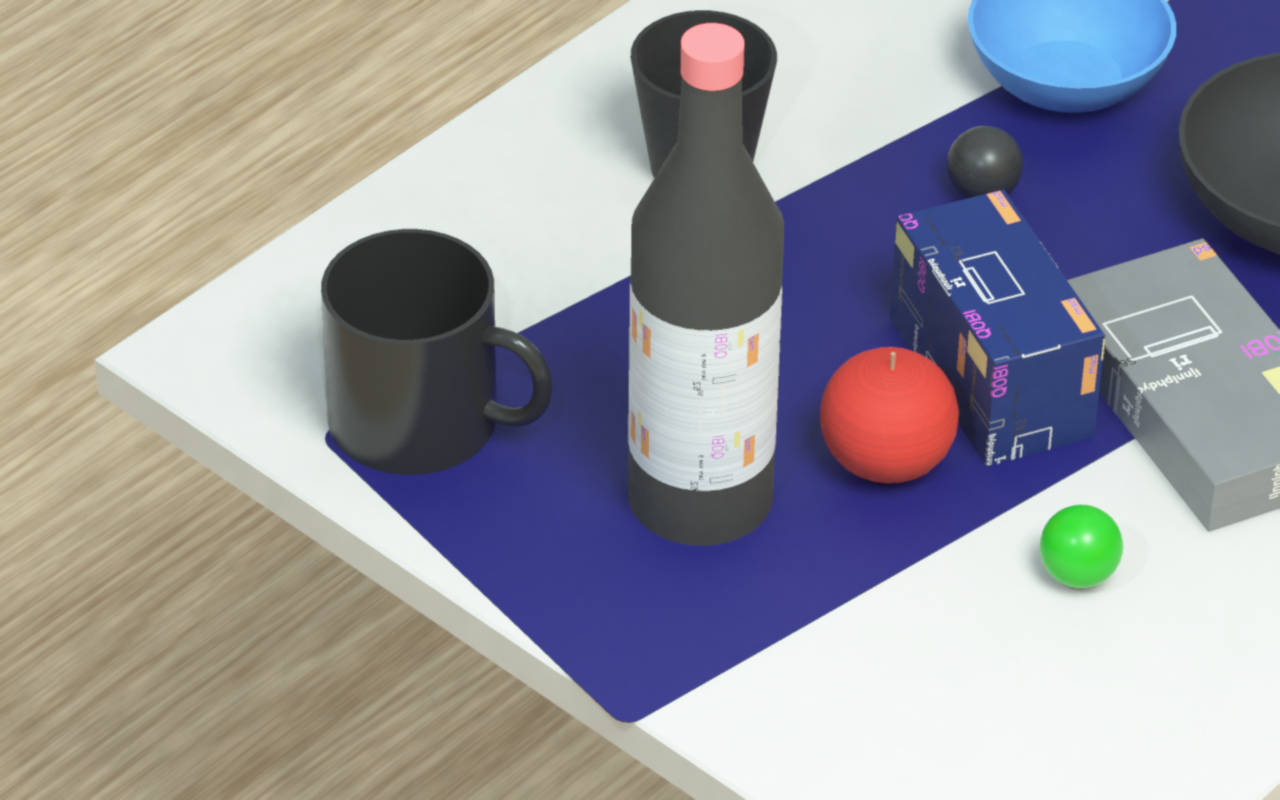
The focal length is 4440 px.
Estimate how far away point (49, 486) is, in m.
3.35
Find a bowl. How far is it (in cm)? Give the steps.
Pixel: (1072, 48)
Edges: (979, 56), (1167, 56)
Size in the image = 1167 - 979 = 188 px
Real size ≈ 11.3 cm
Depth = focal length · real size / size in the image = 4440 · 11.3 / 188 = 266.9 cm
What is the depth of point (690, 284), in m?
2.18
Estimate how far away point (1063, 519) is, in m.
2.26
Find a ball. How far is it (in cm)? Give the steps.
Pixel: (984, 162)
Edges: (947, 164), (1022, 158)
Size in the image = √((1022 - 947)² + (164 - 158)²) = 75 px
Real size ≈ 4.2 cm
Depth = focal length · real size / size in the image = 4440 · 4.2 / 75 = 248.6 cm
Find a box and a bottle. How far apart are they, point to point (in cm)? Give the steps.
Box: at (997, 326), depth ≈ 231.2 cm
Bottle: at (705, 316), depth ≈ 218.9 cm
Offset across the image ≈ 15.4 cm
Depth offset = 231.2 - 218.9 = 12.3 cm
Straight-line distance = √(offset across the image² + depth offset²) = √(15.4² + 12.3²) = 19.7 cm
